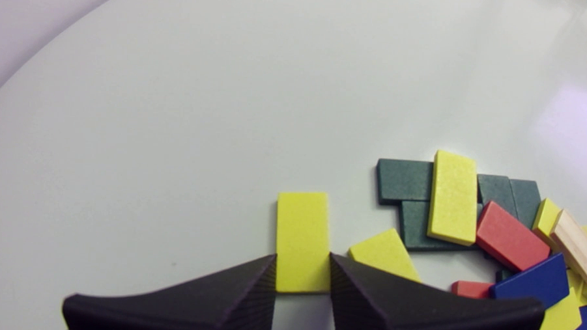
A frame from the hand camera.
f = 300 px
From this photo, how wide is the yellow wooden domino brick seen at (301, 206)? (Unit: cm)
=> 2.3 centimetres.
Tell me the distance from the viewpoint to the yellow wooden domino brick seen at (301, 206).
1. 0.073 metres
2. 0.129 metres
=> 2
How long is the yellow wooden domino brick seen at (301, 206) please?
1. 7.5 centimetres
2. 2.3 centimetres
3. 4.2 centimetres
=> 3
